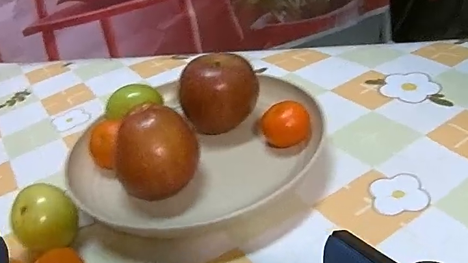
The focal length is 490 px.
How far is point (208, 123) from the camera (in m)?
0.372
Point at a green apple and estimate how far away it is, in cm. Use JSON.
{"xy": [44, 217], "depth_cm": 29.7}
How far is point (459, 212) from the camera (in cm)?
25.3
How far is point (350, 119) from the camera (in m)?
0.370
